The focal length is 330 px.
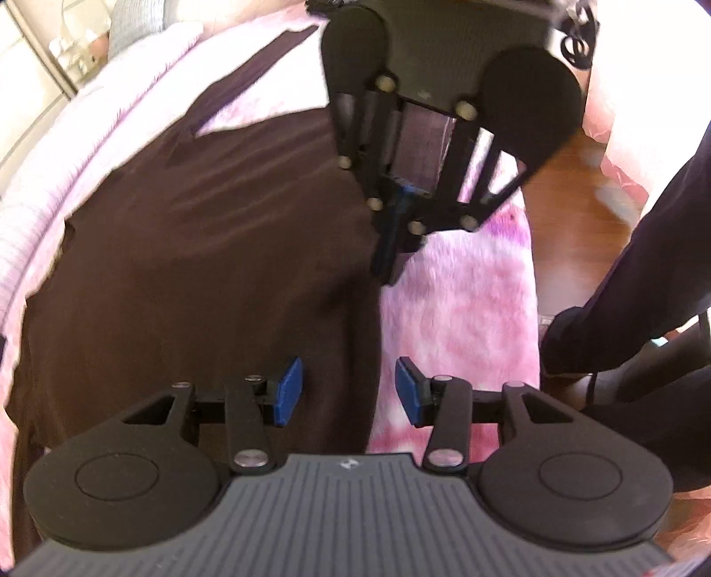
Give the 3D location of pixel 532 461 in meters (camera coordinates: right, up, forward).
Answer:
(0.037, -0.035, 0.055)

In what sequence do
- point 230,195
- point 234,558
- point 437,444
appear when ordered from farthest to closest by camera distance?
1. point 230,195
2. point 437,444
3. point 234,558

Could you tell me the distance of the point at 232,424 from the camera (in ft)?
0.24

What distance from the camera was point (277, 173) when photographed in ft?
1.05

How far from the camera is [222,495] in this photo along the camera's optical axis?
0.05 metres

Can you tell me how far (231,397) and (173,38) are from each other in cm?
133.6

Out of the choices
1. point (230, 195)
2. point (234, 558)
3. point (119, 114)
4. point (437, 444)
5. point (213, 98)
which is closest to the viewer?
point (234, 558)

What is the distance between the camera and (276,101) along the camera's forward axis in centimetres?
41.6

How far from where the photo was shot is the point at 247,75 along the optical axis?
50.2cm

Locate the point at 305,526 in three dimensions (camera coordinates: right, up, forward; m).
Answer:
(-0.008, -0.038, 0.043)

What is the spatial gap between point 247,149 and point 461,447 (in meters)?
0.39

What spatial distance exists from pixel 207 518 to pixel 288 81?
1.799ft

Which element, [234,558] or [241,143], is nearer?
[234,558]

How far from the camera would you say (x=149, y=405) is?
0.08 metres

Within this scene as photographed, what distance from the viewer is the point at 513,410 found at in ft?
0.25

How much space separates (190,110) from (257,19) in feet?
2.16

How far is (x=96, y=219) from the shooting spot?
16.14 inches

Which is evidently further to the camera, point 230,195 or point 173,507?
point 230,195

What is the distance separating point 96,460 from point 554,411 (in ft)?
0.38

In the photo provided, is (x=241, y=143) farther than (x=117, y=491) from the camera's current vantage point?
Yes

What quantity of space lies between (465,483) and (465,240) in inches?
7.48

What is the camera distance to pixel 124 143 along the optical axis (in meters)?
0.56

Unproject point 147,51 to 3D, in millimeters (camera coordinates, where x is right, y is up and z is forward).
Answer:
(-697, 806, 729)
